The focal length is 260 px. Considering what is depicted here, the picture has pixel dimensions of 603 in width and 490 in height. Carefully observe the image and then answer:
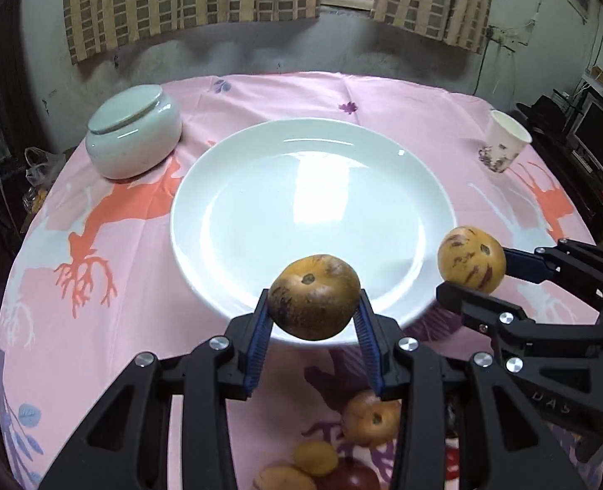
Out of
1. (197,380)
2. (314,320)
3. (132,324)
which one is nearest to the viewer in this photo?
(197,380)

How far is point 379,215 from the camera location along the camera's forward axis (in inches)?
9.44

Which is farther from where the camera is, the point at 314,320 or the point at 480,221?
the point at 480,221

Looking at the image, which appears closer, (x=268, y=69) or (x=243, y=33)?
(x=243, y=33)

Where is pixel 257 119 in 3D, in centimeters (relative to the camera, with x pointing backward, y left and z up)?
(-31.2, 6.0, 16.7)

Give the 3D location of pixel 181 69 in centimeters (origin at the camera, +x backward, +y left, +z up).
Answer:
(-69.5, 44.9, 62.9)

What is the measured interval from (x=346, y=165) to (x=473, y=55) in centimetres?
102.0

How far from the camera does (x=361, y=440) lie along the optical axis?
0.392 ft

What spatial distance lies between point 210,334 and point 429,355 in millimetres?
156

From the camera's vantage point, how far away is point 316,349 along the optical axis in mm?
176

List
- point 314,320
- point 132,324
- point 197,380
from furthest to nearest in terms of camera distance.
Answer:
1. point 132,324
2. point 314,320
3. point 197,380

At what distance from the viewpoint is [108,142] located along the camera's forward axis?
213 mm

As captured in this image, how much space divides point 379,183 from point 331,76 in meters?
0.291

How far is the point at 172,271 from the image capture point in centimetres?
20.0

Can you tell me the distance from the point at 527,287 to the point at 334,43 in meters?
0.916

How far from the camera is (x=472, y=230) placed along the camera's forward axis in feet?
0.406

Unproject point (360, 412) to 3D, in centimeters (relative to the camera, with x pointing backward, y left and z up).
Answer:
(-12.8, -3.4, -10.2)

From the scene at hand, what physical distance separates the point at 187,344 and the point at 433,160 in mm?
348

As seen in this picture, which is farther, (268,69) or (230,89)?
(268,69)

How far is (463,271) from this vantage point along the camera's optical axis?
116 mm

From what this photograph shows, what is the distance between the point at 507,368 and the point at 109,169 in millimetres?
379

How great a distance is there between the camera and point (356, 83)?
0.400 m

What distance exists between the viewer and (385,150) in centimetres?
26.9
